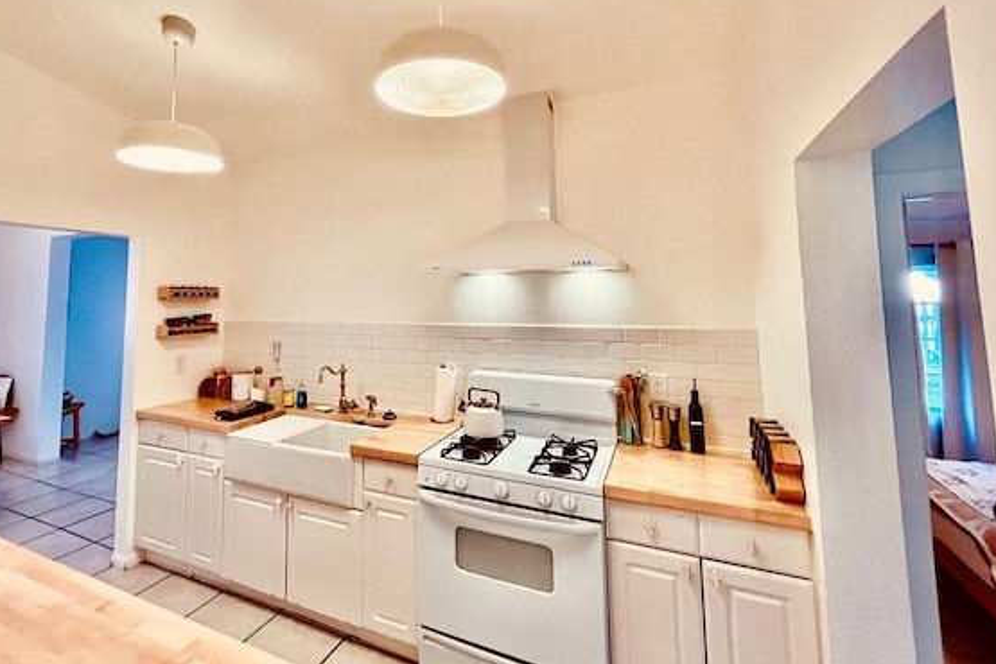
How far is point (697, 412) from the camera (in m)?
2.146
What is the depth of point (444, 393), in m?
2.670
